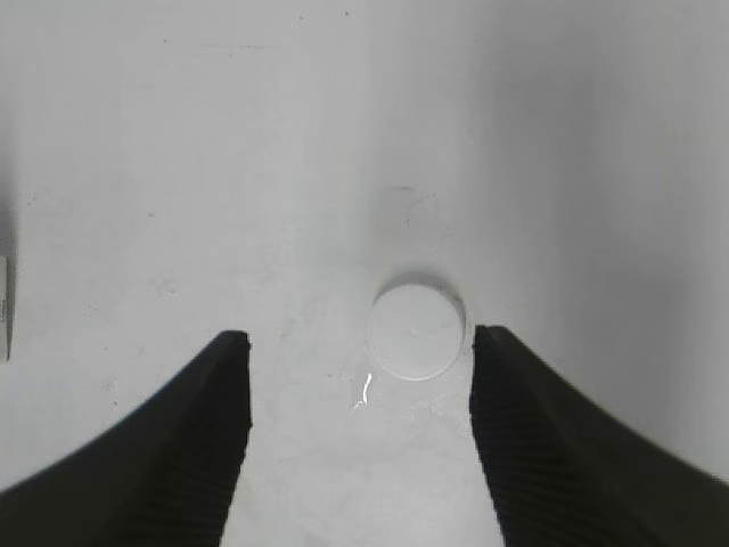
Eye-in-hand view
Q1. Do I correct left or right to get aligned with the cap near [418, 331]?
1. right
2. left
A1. 1

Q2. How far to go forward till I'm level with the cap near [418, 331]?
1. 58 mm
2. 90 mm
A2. 2

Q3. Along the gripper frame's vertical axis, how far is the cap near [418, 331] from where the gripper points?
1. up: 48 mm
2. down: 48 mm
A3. 2

